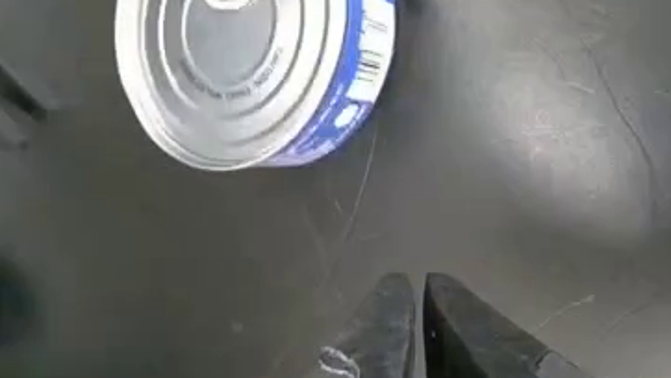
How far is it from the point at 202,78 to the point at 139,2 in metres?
0.032

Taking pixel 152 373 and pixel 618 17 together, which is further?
pixel 152 373

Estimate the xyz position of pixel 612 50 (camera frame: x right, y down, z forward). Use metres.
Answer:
(0.071, -0.035, 0.152)

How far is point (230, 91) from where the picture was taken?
173 millimetres

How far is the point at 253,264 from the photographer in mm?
218

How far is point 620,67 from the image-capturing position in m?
0.151

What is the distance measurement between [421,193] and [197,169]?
92mm

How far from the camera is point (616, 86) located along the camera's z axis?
0.152 meters

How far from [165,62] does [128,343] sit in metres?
0.131

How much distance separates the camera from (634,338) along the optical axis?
5.98 inches

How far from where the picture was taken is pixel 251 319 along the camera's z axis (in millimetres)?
220

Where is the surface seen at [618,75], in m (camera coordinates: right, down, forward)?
(0.073, -0.029, 0.152)

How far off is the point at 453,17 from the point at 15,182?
0.223 metres

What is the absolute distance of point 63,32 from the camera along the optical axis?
0.268 meters

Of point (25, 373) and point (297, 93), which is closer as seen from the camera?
point (297, 93)

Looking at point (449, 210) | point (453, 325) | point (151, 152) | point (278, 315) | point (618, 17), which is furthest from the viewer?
point (151, 152)

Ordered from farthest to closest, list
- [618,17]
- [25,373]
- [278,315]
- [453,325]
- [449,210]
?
[25,373]
[278,315]
[449,210]
[618,17]
[453,325]

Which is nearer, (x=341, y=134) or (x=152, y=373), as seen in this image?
(x=341, y=134)

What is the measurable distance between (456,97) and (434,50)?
16 millimetres

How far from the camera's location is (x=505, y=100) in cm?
16.7

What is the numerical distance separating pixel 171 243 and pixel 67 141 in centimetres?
7.4

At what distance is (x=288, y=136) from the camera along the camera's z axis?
16.6 centimetres

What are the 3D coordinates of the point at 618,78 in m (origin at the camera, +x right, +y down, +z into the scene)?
(0.073, -0.028, 0.152)
